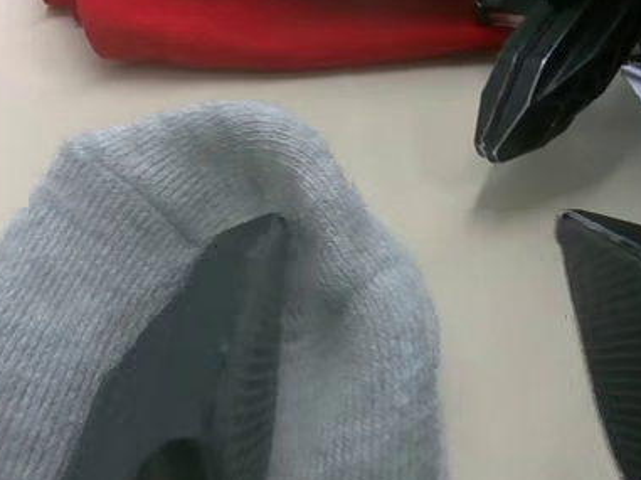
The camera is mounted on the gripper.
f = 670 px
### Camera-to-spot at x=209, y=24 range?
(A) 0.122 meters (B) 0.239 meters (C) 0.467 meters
B

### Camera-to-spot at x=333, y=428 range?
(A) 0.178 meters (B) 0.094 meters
B

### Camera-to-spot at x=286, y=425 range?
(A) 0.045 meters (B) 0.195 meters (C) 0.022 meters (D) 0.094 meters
D

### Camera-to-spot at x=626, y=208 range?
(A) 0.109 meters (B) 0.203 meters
B

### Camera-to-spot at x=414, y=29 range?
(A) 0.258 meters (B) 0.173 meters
A

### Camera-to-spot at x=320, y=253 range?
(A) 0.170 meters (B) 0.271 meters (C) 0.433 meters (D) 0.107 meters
D

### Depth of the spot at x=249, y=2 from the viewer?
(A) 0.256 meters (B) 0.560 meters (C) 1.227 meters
A

